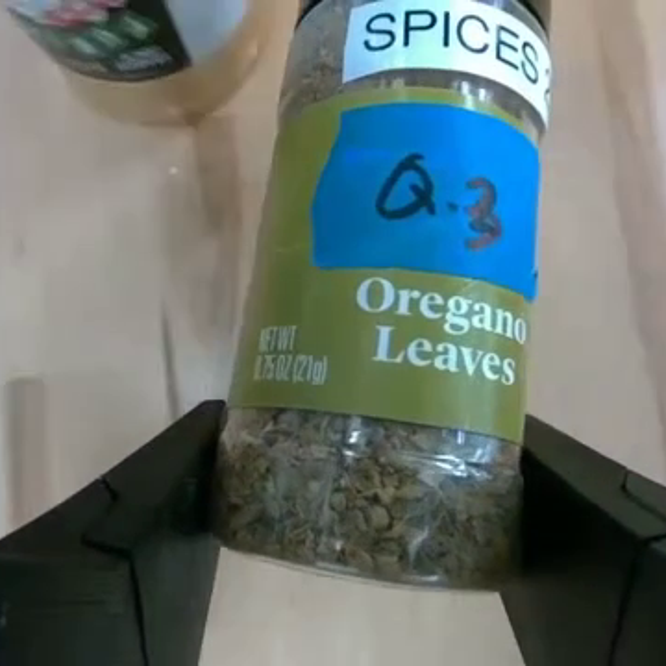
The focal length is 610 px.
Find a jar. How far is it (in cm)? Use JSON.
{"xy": [369, 481], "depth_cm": 7.3}
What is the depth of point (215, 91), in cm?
14.9
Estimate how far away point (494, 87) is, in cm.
8.5
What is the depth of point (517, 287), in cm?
8.4
